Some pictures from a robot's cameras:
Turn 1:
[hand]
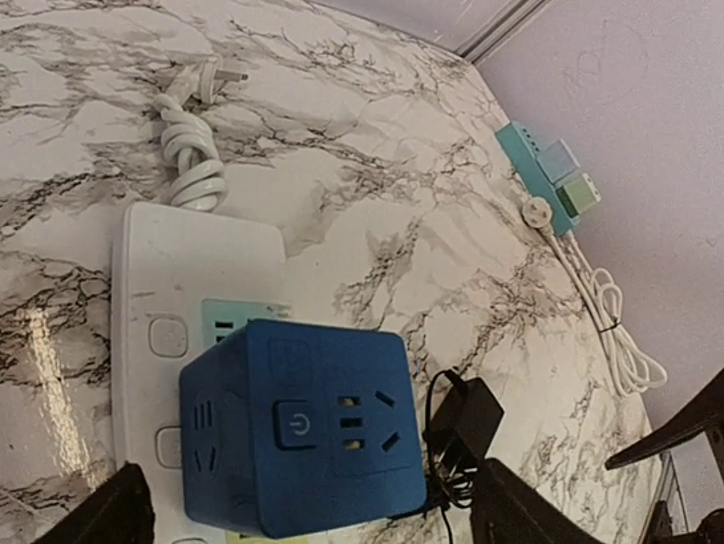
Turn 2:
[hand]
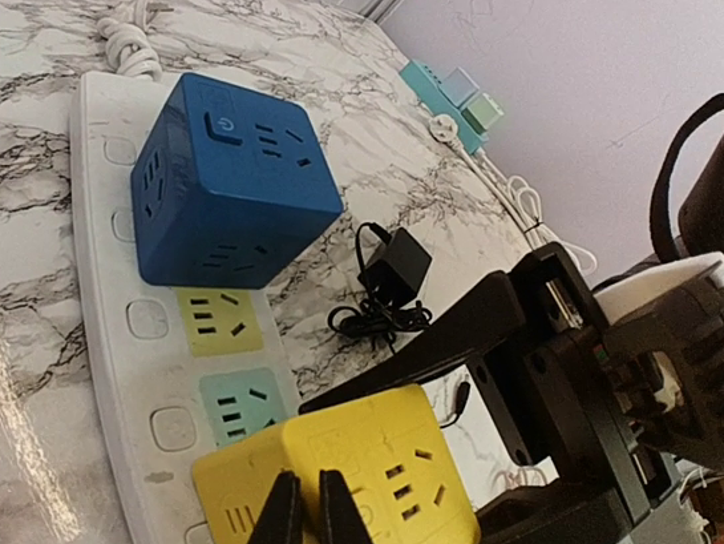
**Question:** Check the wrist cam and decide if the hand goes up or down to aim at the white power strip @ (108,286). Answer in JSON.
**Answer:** {"estimate": "up"}

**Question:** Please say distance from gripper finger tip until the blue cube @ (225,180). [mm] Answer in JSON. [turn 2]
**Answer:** {"estimate_mm": 93}

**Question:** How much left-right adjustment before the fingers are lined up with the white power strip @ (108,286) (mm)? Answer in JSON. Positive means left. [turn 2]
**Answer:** {"left_mm": 76}

